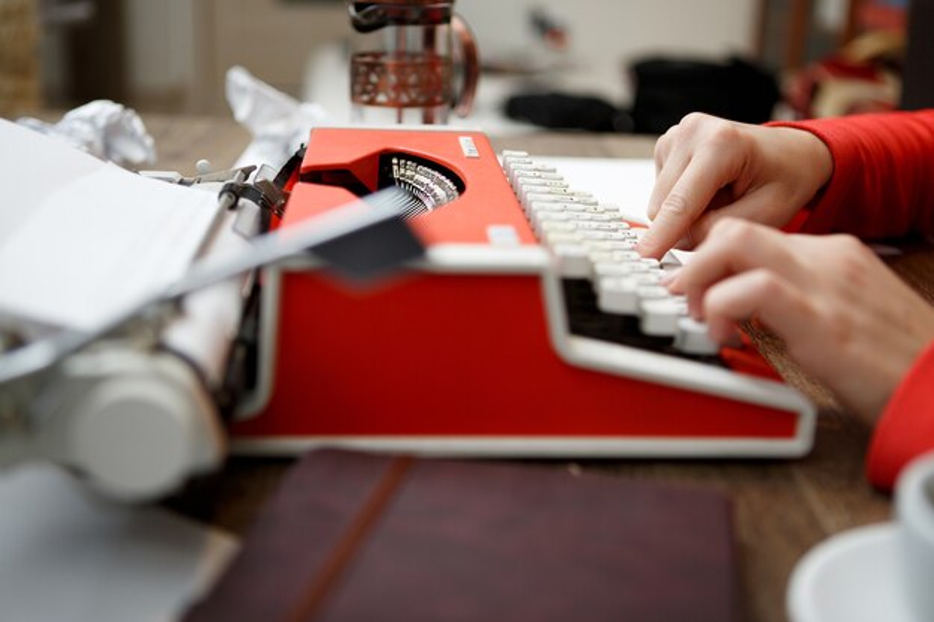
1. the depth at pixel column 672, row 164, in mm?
around 1068 mm
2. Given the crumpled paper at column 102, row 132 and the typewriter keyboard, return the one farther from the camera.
the crumpled paper
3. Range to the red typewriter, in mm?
around 803 mm
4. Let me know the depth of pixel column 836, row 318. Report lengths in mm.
around 818 mm
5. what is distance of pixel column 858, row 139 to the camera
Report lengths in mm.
around 1153 mm
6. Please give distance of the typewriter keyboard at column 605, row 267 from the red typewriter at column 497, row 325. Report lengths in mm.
around 84 mm
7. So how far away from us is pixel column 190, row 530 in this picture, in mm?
around 756 mm
